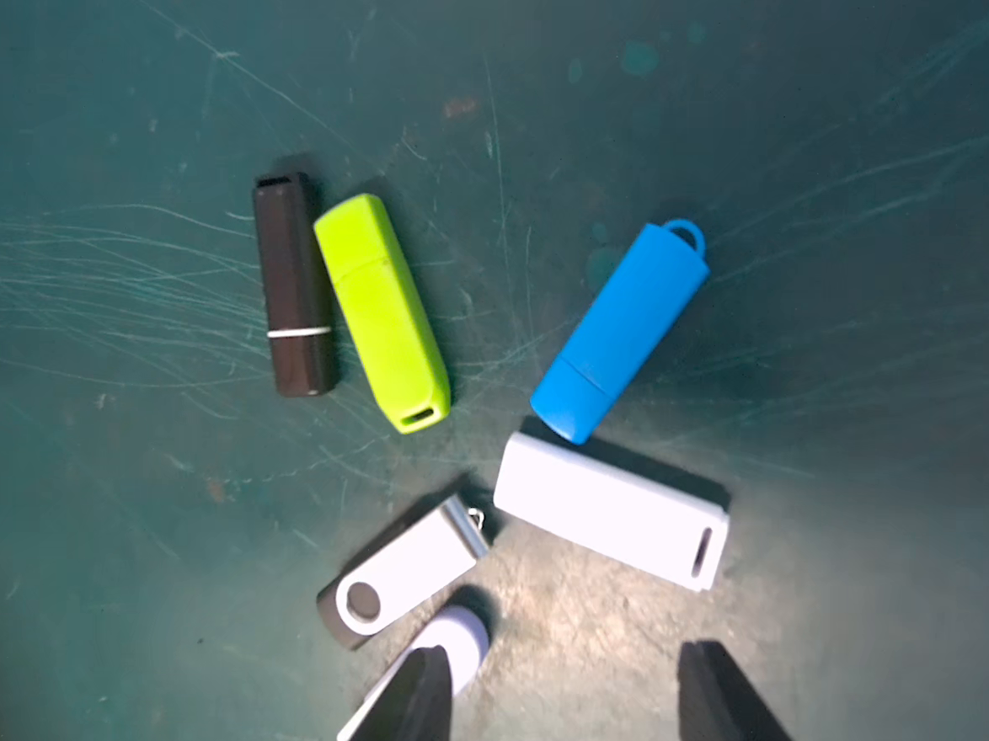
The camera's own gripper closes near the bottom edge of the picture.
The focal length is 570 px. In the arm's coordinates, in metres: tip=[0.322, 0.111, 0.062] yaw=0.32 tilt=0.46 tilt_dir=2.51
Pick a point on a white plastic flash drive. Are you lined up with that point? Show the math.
White plastic flash drive: at (605, 508)
Where the gripper would land: (608, 566)
Error right in the picture ≈ -0.002 m
Error up in the picture ≈ 0.014 m
Picture right, in the arm's axes = (cos(yaw), sin(yaw)) = (cos(0.32), sin(0.32)) = (0.949, 0.315)
Picture up, in the arm's axes = (-sin(yaw), cos(yaw)) = (-0.315, 0.949)
Move = error right × picture right + error up × picture up = -0.002 × (0.949, 0.315) + 0.014 × (-0.315, 0.949) = (-0.006, 0.013) m
New position = tip + move = (0.322, 0.111) + (-0.006, 0.013) = (0.316, 0.124) m
Distance to move = √((-0.006)² + 0.013²) = 0.014 m
Lined up (within 0.02 m)? 0.014 < 0.02, so yes
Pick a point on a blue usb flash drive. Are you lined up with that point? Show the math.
Blue usb flash drive: at (661, 273)
Where the gripper would land: (608, 566)
Error right in the picture ≈ 0.012 m
Error up in the picture ≈ 0.068 m
Picture right, in the arm's axes = (cos(yaw), sin(yaw)) = (cos(0.32), sin(0.32)) = (0.949, 0.315)
Picture up, in the arm's axes = (-sin(yaw), cos(yaw)) = (-0.315, 0.949)
Move = error right × picture right + error up × picture up = 0.012 × (0.949, 0.315) + 0.068 × (-0.315, 0.949) = (-0.010, 0.068) m
New position = tip + move = (0.322, 0.111) + (-0.010, 0.068) = (0.312, 0.179) m
Distance to move = √((-0.010)² + 0.068²) = 0.069 m
Lined up (within 0.02 m)? 0.069 ≥ 0.02, so no
